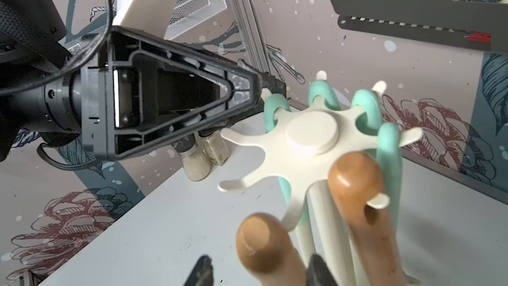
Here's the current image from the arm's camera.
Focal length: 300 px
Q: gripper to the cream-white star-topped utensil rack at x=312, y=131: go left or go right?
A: right
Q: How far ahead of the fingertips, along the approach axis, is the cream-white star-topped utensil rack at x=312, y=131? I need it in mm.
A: roughly 67 millimetres
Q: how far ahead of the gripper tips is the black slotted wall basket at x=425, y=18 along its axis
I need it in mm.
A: roughly 255 millimetres
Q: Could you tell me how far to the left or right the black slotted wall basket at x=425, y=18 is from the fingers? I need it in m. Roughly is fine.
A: 0.18 metres right
